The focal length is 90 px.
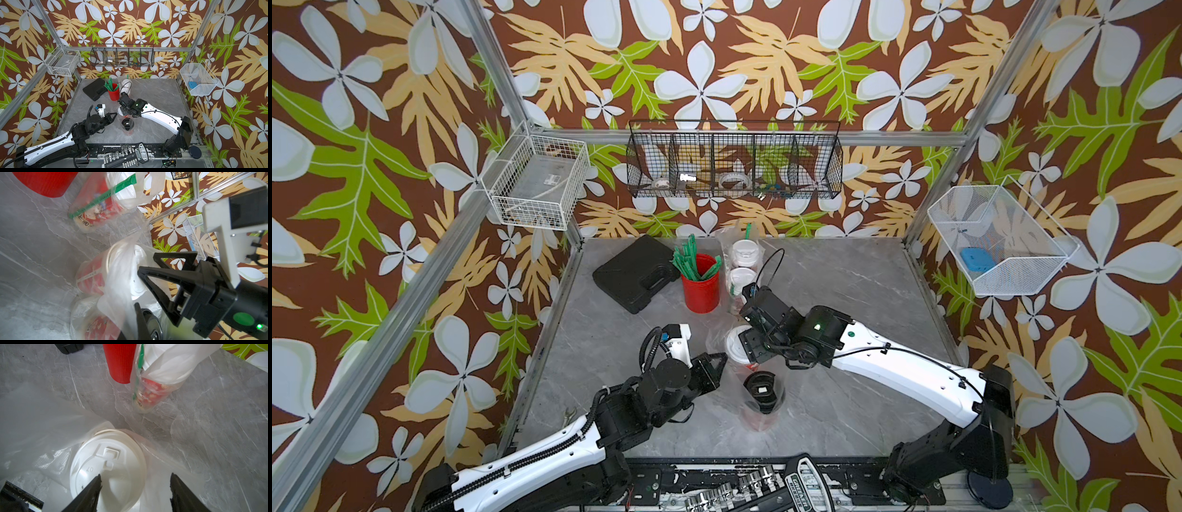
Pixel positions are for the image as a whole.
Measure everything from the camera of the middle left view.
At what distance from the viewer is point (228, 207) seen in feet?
0.314

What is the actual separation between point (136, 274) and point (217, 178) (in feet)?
2.763

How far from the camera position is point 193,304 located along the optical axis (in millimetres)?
99

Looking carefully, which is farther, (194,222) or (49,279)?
(194,222)

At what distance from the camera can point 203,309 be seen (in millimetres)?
98

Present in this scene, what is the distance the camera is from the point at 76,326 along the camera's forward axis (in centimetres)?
21.5

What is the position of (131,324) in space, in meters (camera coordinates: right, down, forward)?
(-0.001, 0.046, 0.067)

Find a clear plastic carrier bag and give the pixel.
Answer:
(120, 266)

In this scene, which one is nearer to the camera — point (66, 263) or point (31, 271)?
point (31, 271)

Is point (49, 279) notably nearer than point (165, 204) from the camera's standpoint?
Yes

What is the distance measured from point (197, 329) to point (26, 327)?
0.268 meters

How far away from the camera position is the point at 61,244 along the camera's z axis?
23.8cm

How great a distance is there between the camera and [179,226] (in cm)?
75.6

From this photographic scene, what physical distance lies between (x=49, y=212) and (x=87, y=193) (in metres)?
0.109

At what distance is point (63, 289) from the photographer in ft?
0.717

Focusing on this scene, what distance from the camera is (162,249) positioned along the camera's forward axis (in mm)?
797

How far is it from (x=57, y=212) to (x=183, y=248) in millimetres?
731

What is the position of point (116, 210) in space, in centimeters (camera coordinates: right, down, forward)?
(-3.8, -9.7, 22.0)
